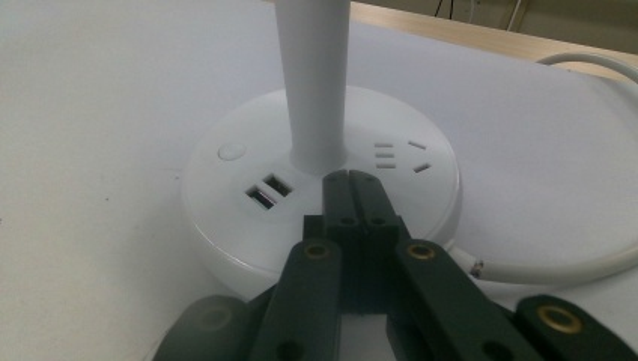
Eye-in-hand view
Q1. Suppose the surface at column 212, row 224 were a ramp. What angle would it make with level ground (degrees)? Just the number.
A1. 2

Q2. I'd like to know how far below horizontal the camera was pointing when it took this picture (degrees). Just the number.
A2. 47

